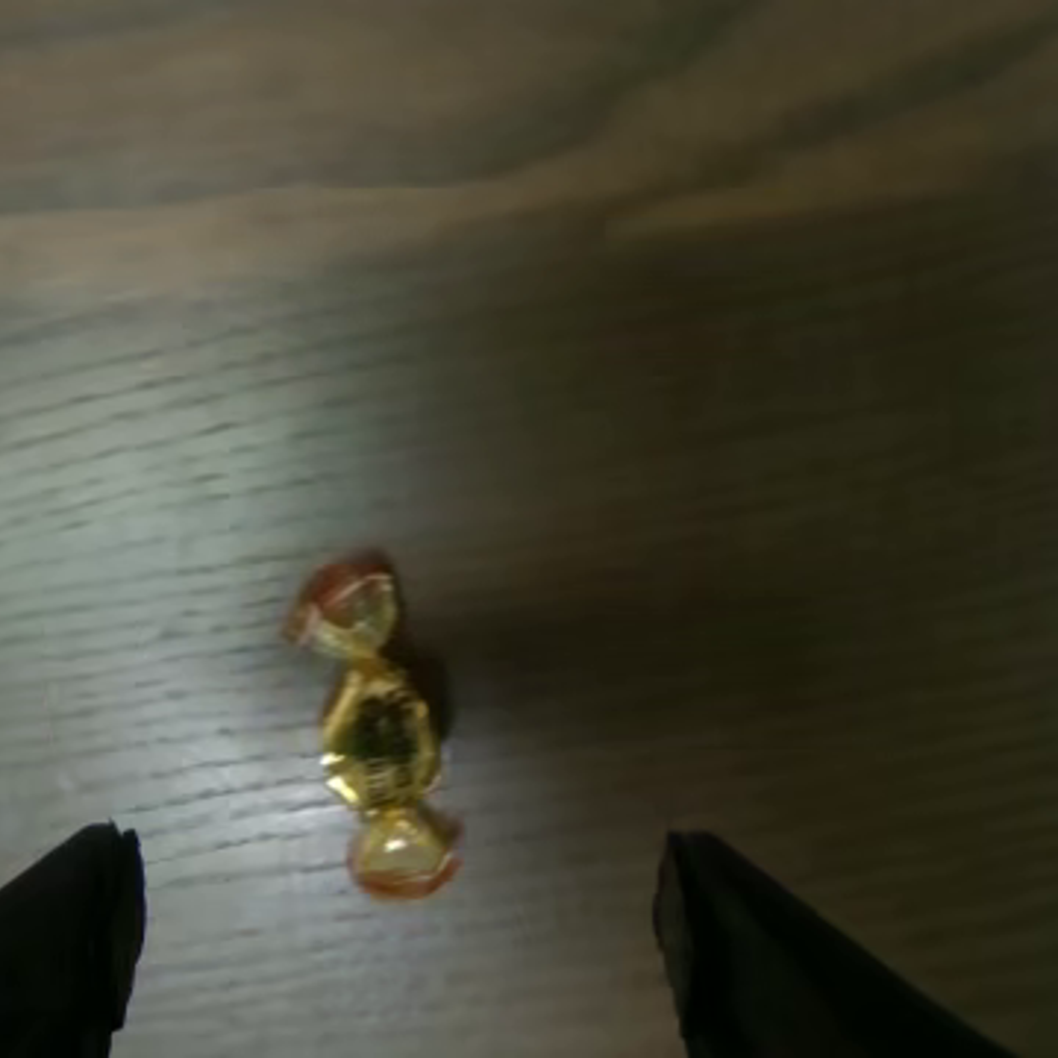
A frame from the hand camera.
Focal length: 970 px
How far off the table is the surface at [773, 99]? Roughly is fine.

0 cm

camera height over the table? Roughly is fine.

17 cm

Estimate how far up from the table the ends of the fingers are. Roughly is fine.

7 cm

